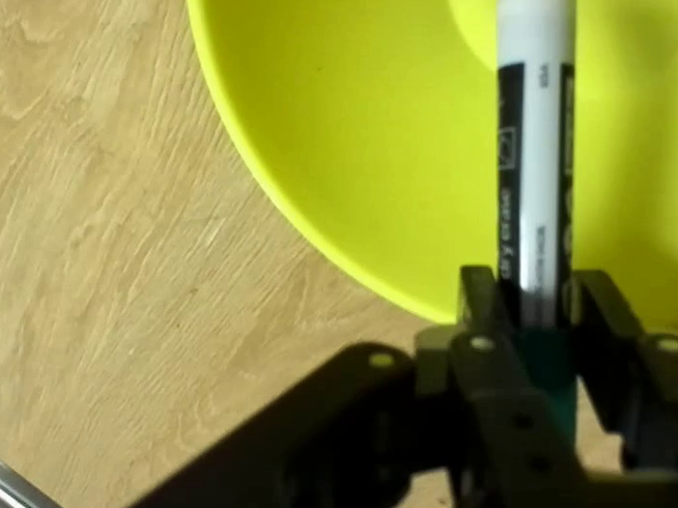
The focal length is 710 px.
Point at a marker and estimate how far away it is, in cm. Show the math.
Position in the image: (535, 14)
Endpoints: (498, 157), (572, 157)
Apparent size = 572 - 498 = 74 px
Actual size: about 1.6 cm
Distance from the camera = focal length * actual size / apparent size = 710 * 1.6 / 74 = 15.4 cm
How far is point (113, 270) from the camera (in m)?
0.370
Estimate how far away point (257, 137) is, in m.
0.198
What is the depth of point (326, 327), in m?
0.336
